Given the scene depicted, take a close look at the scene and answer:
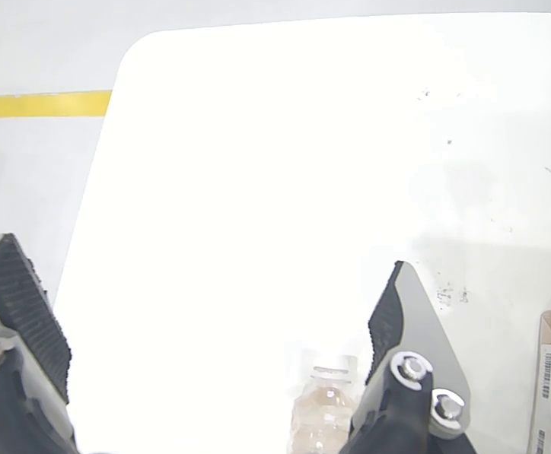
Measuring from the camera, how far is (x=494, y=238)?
0.339 meters

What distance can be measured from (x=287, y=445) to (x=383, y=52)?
0.399m

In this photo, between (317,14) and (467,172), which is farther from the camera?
(317,14)

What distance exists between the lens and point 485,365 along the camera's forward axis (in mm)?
312

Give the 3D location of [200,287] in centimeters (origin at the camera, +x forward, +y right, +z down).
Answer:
(37.0, -7.7, 6.3)

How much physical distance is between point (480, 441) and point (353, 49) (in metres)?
0.385

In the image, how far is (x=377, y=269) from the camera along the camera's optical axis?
348mm

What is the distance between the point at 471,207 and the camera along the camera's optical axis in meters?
0.350

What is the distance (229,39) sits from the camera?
446mm

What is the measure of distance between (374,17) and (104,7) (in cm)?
138.6

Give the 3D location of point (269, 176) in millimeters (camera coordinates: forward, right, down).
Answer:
(391, -7, -53)

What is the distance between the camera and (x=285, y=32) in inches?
17.10

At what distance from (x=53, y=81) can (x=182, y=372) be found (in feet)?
4.721

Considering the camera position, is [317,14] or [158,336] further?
[317,14]

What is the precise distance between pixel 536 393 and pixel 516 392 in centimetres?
1.4

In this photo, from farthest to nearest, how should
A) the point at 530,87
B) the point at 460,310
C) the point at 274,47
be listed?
1. the point at 274,47
2. the point at 530,87
3. the point at 460,310

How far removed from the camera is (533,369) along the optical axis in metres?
0.305

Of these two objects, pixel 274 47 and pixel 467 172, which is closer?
pixel 467 172

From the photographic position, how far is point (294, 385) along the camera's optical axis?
0.331 meters

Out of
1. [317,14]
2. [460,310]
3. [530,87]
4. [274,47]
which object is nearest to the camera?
[460,310]

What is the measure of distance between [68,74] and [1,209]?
58.6 cm

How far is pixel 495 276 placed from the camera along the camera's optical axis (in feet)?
1.085

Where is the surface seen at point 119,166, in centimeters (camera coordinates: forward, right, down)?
(42.9, -19.2, -7.7)
